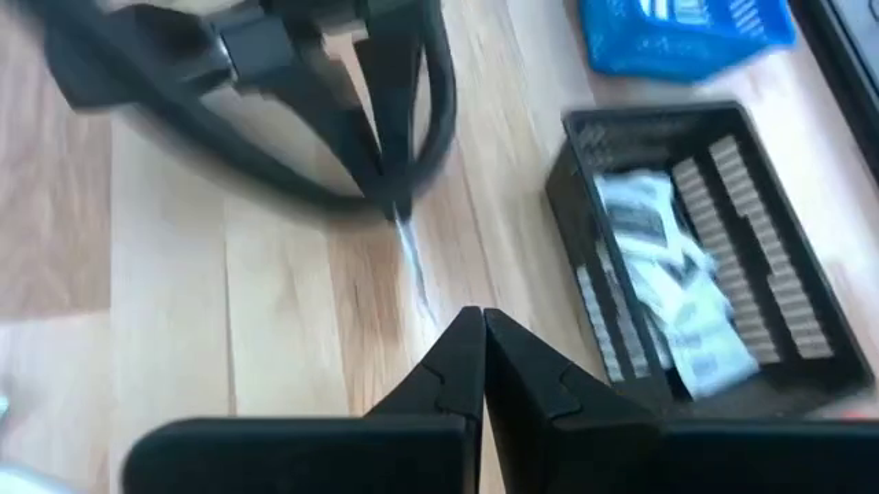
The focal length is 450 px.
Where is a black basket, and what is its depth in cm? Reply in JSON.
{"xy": [694, 142], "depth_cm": 25.4}
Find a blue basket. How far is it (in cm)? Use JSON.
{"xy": [676, 40], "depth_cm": 24.9}
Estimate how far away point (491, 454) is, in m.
0.196
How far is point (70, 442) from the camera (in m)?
0.159
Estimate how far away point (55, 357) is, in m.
0.165
